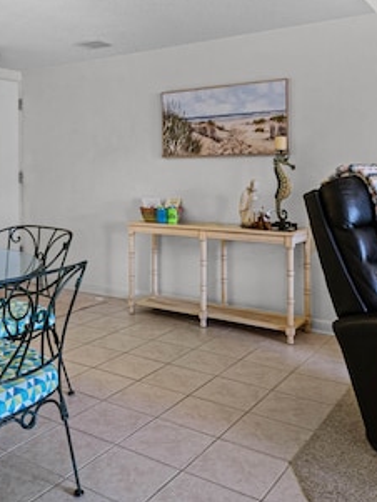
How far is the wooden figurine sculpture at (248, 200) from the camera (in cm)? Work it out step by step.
Opposite edges: (250, 180), (250, 227)
True size ≈ 34.0 cm
Size in pixels = 227 − 180 = 47 px
Focal length ≈ 550 px
Distance from the camera = focal length × true size ÷ size in pixels = 550 × 34.0 ÷ 47 = 397.9 cm
